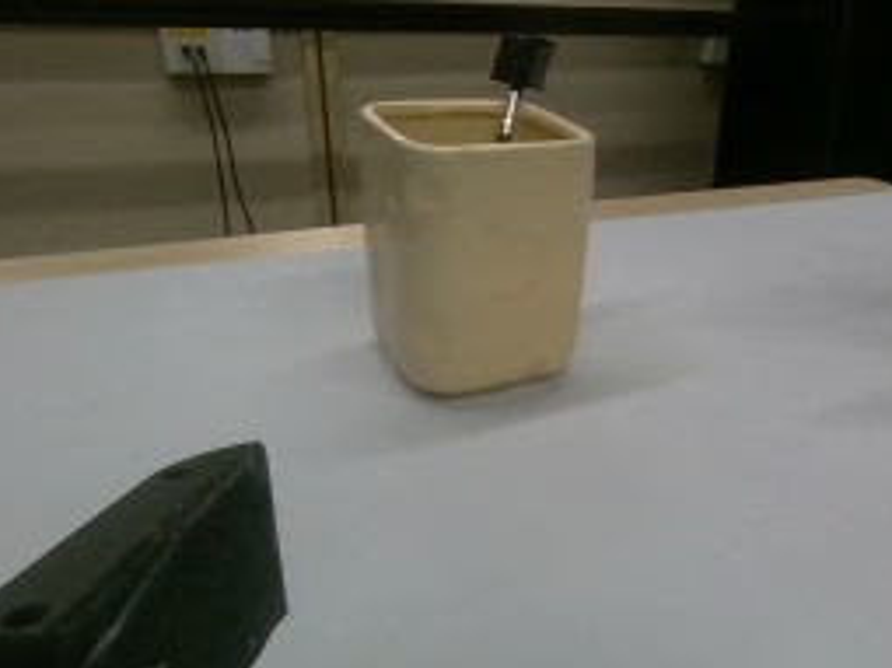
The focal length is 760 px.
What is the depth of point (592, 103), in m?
1.699
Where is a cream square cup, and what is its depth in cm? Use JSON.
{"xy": [473, 201], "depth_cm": 28.2}
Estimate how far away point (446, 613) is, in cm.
23.2
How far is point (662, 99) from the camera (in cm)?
179.2
